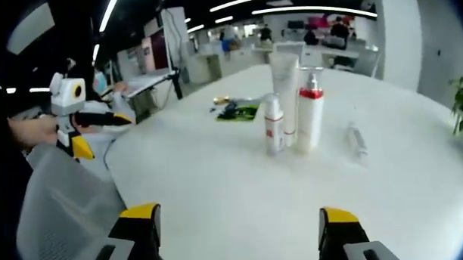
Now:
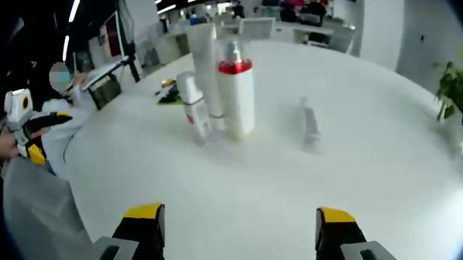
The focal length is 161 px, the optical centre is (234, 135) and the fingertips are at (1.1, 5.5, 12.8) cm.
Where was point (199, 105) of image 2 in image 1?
[280, 122]
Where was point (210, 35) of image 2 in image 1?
[295, 64]
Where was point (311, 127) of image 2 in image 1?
[360, 144]
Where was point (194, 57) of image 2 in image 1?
[273, 82]
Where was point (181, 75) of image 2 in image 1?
[266, 95]
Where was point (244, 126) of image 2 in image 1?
[312, 142]
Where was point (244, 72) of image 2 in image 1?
[319, 98]
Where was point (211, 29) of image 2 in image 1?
[296, 59]
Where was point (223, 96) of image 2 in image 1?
[299, 116]
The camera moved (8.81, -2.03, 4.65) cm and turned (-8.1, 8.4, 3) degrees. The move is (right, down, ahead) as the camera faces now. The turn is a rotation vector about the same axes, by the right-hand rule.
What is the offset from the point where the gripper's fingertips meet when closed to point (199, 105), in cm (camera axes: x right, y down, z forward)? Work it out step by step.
Match in image 1: (280, 122)
Lens distortion: small
Corrected for the turn = (280, 122) rotated by (8.1, -8.4, -3) degrees = (255, 98)
Shift in x = 255 - 199 = 56 px
Pixels from centre = 255 - 234 = 21 px
Depth = (focal length * move right - pixels from centre * move ahead) / shift = (161 * 8.81 - 21 * 4.65) / 56 = (1418.41 - 97.65) / 56 = 1320.76 / 56 = 23.6 cm
Right of the camera ~ -5.4 cm
Down from the camera ~ -4.5 cm
From the fingertips = (right, down, depth) - fingertips = (-5.4, -4.5, 23.6) - (1.1, 5.5, 12.8) = (-6.5, -10.0, 10.8) cm
Between the fingers? no
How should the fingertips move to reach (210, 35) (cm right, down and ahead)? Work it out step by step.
Match in image 1: (295, 64)
Lens distortion: too large to triangulate
Estimated depth ~ 17.6 cm
Right of the camera ~ -3.1 cm
Down from the camera ~ -12.9 cm
From the fingertips = (right, down, depth) - fingertips = (-3.1, -12.9, 17.6) - (1.1, 5.5, 12.8) = (-4.2, -18.4, 4.8) cm
Between the fingers? no
